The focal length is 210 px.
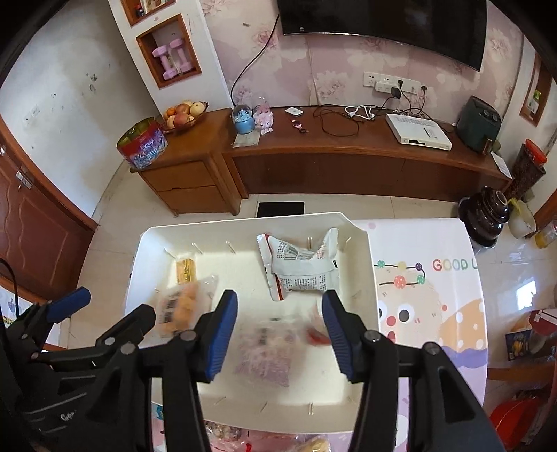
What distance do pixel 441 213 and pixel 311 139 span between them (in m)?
0.892

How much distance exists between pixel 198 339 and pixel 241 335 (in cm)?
19.4

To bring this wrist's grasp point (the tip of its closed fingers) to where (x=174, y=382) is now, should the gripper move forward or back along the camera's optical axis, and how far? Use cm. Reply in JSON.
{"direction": "back", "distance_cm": 7.9}

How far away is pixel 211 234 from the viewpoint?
28.9 cm

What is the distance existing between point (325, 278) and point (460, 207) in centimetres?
122.1

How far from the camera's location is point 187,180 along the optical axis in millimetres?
945

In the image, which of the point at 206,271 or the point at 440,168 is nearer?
the point at 206,271

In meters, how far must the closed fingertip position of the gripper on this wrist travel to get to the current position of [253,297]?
0.178

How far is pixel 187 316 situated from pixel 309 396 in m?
0.188

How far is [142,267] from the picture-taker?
0.872 feet

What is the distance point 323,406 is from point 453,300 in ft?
0.808

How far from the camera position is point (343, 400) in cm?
20.9

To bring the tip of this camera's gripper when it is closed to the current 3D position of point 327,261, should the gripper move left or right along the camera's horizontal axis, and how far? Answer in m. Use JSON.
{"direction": "right", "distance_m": 0.055}

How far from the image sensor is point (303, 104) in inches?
40.81

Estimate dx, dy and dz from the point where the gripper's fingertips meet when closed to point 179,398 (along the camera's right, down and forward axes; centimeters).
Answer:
(-3.1, 1.1, -8.4)

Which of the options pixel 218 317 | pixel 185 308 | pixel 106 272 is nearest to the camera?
pixel 218 317

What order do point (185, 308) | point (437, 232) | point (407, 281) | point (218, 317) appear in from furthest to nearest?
point (437, 232) > point (407, 281) > point (185, 308) > point (218, 317)

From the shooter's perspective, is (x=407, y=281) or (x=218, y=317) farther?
(x=407, y=281)

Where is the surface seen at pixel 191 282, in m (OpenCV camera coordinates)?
(-0.127, 0.063, 0.287)

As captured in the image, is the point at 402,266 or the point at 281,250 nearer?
the point at 281,250

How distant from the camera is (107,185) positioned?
1.537m

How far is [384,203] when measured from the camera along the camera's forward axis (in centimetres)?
108.7

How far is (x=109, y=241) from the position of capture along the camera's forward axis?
1.304m

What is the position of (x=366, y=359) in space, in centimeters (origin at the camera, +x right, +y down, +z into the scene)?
(3.0, 4.2, 6.1)

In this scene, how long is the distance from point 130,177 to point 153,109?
1056 mm

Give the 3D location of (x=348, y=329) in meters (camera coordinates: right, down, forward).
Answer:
(0.027, 0.036, 0.076)

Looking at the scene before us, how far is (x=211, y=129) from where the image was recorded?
0.865 metres
